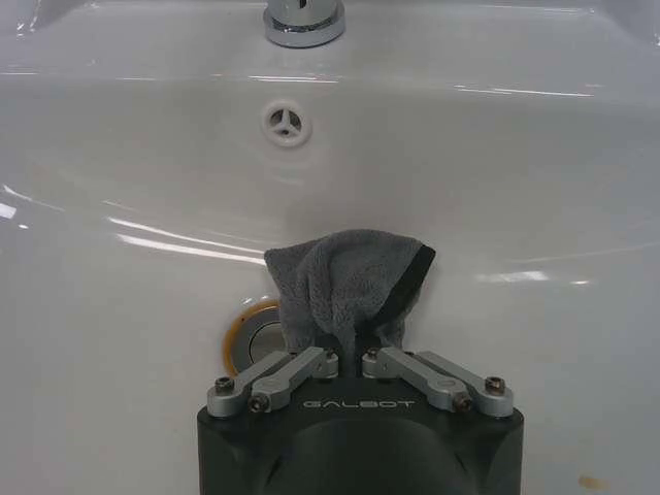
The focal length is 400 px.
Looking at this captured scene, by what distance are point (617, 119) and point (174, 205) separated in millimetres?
256

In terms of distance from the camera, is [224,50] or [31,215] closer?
[224,50]

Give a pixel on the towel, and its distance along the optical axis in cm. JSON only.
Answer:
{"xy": [349, 289], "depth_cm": 18.7}

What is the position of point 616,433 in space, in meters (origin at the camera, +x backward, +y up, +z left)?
(-0.192, -0.089, -0.141)

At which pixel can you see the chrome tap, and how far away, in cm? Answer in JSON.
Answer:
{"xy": [304, 20], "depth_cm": 22.4}

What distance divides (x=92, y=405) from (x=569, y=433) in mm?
261

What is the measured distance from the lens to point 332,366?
155 mm

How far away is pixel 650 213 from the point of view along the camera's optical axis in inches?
7.91

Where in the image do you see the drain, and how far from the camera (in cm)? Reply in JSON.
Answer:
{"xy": [249, 337], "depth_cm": 25.6}

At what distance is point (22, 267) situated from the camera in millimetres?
267

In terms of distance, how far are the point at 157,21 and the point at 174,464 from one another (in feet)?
0.90

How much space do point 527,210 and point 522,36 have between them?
0.10 meters

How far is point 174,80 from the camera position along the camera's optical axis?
0.729 feet

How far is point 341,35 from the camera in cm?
23.7

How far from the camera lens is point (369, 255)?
200 mm

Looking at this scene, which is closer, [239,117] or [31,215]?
[239,117]

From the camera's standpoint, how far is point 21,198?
26.8 centimetres

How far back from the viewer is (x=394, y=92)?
20.8 cm

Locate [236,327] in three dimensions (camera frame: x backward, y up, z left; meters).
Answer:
(-0.260, -0.050, 0.056)

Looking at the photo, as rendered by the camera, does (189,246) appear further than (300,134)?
Yes
